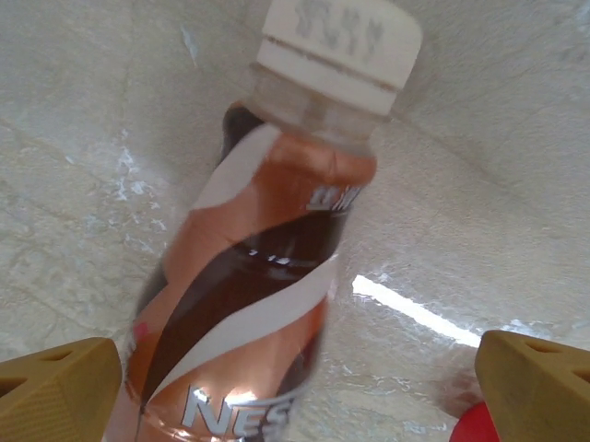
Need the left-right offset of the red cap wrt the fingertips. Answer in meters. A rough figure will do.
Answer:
right 0.07 m
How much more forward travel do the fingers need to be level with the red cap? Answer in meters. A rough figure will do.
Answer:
0.02 m
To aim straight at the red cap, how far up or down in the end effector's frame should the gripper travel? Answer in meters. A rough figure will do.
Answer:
down 0.06 m
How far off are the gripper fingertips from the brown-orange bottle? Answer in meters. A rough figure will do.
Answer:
0.02 m
